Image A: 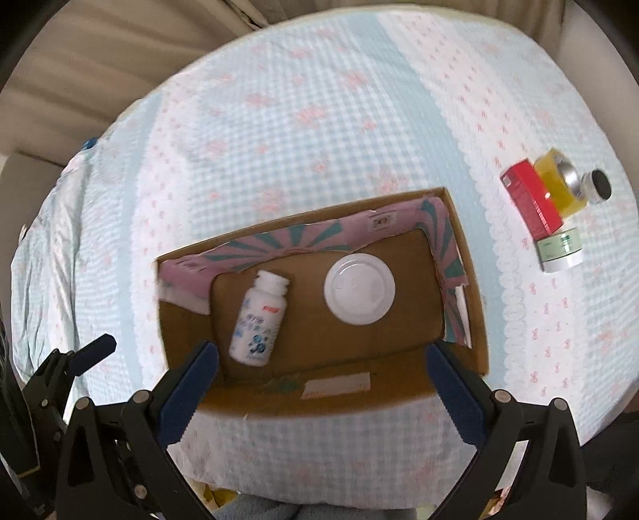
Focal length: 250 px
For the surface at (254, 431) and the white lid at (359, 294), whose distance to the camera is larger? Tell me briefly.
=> It's the surface at (254, 431).
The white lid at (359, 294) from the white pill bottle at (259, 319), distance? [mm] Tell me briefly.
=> Looks like 111 millimeters.
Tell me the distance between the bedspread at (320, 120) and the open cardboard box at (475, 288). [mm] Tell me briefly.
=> About 296 millimeters, straight-line.
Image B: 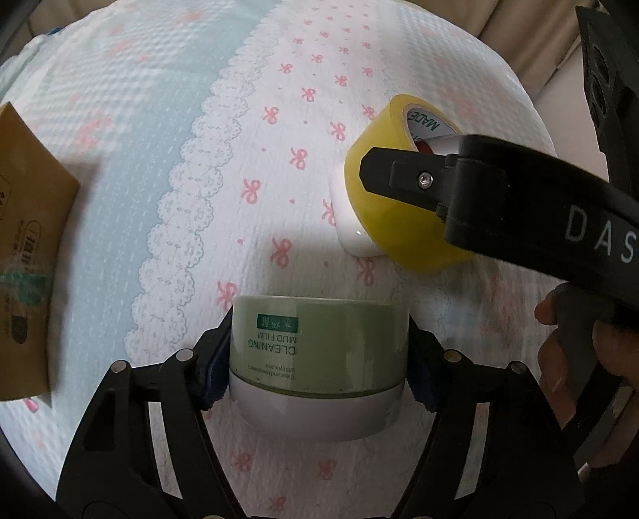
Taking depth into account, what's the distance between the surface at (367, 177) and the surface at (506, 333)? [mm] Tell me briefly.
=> It's about 173 millimeters.
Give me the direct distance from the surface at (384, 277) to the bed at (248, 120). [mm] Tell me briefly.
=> I get 148 millimeters.
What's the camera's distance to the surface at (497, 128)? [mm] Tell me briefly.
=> 224 millimeters or so.
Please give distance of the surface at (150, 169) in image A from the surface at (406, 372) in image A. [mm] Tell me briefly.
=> Estimated: 548 millimeters.
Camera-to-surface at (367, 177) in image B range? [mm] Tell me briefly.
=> I'd estimate 96 millimeters.
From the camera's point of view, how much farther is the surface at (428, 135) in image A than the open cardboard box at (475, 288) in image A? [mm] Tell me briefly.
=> Roughly 108 millimeters farther from the camera.
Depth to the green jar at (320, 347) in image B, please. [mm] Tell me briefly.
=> That's 69 millimeters.
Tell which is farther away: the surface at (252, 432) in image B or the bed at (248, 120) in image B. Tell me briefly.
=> It would be the bed at (248, 120) in image B.
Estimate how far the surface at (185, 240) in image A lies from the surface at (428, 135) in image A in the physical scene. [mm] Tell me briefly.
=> It comes to 383 millimeters.
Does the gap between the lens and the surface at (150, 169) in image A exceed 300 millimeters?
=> yes
